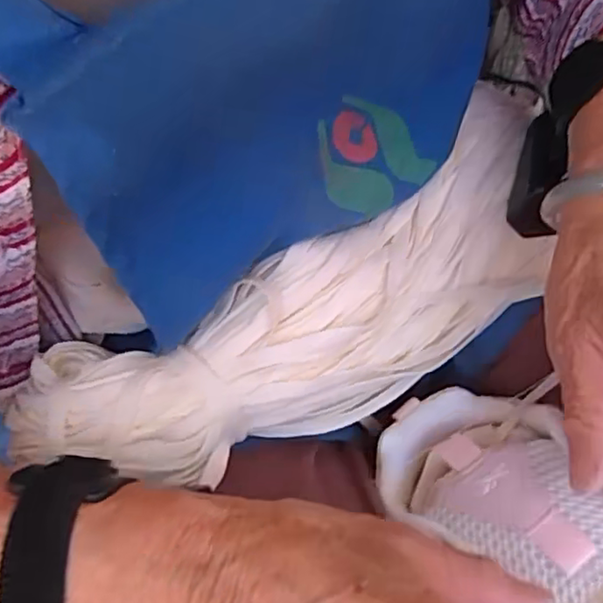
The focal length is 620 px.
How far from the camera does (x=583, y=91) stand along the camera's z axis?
291 mm

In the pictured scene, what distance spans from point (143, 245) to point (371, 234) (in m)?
0.118

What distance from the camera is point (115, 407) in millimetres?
270

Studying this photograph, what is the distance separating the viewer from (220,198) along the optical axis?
25.7 centimetres

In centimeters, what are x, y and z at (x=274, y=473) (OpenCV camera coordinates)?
(-1.3, 8.4, 30.5)

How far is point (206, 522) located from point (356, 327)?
0.427 feet

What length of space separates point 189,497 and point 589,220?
0.603 ft

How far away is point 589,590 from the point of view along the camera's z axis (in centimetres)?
22.5

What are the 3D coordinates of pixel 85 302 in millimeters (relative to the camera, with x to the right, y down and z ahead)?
(-98, 0, 286)

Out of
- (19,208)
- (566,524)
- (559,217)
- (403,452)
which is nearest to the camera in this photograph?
(19,208)

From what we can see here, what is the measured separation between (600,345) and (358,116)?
0.492 feet

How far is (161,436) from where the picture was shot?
10.66 inches

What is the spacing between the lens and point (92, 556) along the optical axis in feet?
0.621

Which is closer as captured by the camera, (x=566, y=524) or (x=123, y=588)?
(x=123, y=588)

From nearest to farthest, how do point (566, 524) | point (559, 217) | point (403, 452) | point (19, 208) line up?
point (19, 208), point (566, 524), point (559, 217), point (403, 452)

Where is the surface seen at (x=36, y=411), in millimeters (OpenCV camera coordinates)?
(-117, 49, 276)

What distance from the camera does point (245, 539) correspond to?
7.67 inches

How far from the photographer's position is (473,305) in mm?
330

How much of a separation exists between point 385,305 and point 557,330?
8.3 cm

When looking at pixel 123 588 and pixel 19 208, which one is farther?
pixel 19 208

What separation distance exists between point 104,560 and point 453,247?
0.225m

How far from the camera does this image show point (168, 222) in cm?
24.7

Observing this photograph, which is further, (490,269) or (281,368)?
(490,269)
